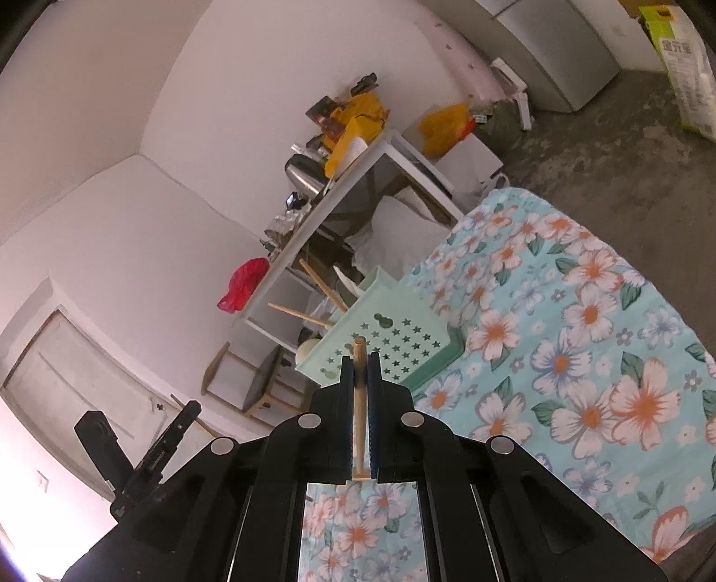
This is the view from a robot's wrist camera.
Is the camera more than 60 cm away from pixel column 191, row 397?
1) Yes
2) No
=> 1) Yes
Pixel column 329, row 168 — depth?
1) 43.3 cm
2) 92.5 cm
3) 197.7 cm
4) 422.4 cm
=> 2) 92.5 cm
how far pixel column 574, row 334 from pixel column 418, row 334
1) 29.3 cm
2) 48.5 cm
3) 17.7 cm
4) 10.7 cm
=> 3) 17.7 cm
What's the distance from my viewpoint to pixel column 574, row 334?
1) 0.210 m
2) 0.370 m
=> 1) 0.210 m
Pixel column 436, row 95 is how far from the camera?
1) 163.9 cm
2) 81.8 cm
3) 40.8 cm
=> 1) 163.9 cm
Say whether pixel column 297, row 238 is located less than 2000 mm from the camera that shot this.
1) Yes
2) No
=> 1) Yes
